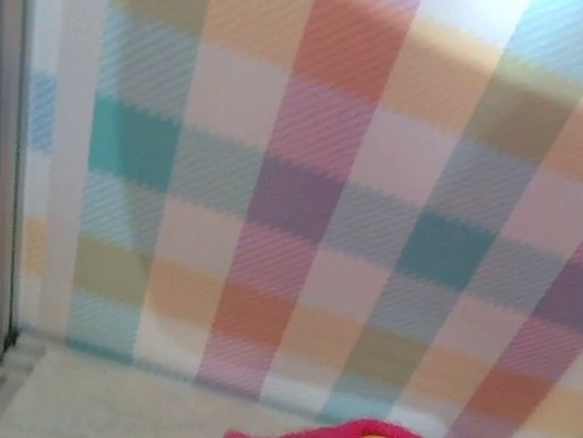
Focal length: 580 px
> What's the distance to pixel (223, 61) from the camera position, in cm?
It's roughly 55.8 cm from the lens.
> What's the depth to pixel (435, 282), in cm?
Roughly 65.2 cm from the viewpoint.
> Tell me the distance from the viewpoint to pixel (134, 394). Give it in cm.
About 72.2 cm from the camera.
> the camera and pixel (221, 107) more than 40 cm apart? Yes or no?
Yes.
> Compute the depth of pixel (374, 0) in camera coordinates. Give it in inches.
20.1 in from the camera.
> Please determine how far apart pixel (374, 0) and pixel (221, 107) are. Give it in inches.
Around 7.0 in, point to point.
